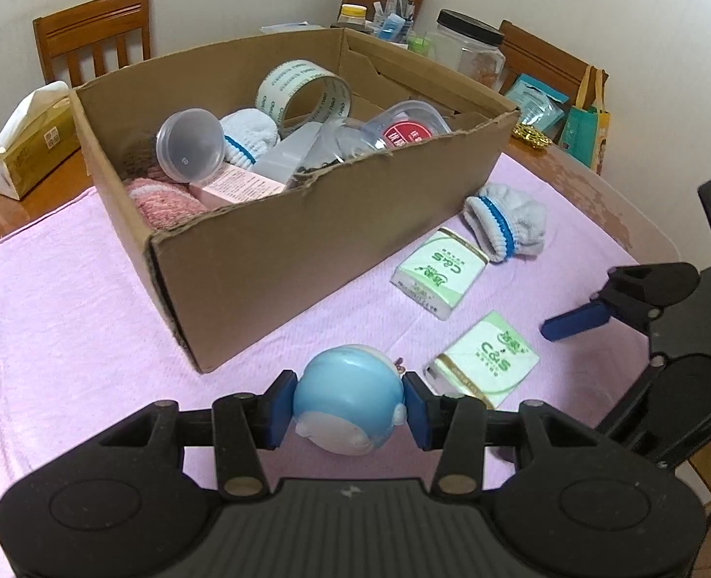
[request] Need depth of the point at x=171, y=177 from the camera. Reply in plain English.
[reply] The depth of the point at x=171, y=177 is 0.219 meters.
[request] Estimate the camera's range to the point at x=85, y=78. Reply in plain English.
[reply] The depth of the point at x=85, y=78 is 0.734 meters.
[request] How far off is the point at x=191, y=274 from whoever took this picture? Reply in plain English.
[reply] The range from the camera to the point at x=191, y=274 is 0.119 meters.
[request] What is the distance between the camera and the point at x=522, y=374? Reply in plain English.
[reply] The camera is separated from the point at x=522, y=374 by 0.194 meters.
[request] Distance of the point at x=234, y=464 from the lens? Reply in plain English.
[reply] In this image, the depth of the point at x=234, y=464 is roughly 0.066 meters.
